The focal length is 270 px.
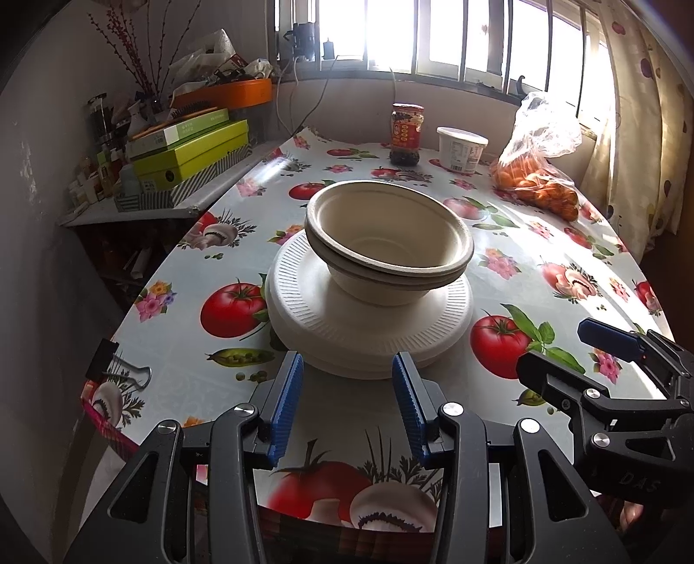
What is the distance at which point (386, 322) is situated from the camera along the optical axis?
0.201 meters

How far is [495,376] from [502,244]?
0.673 feet

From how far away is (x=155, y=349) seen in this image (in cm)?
19.6

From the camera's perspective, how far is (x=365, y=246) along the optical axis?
0.244 meters

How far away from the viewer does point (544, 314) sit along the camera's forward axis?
22.2 centimetres

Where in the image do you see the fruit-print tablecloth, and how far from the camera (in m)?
(499, 269), 0.271 m

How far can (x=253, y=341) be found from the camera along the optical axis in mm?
208

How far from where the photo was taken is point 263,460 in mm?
65

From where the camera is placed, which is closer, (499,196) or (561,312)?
(561,312)

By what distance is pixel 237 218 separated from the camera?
0.352m

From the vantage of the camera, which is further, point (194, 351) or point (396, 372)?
point (194, 351)

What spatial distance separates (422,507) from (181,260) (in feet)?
1.125

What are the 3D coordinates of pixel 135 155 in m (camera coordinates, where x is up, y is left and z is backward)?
(0.294, 0.457, -0.387)

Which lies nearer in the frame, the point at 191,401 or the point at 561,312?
the point at 191,401

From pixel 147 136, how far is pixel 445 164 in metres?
0.646

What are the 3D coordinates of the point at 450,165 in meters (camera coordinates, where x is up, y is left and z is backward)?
(0.277, -0.233, -0.507)

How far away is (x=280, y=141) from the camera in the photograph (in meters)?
0.720

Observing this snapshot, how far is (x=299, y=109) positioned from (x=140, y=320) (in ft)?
2.432
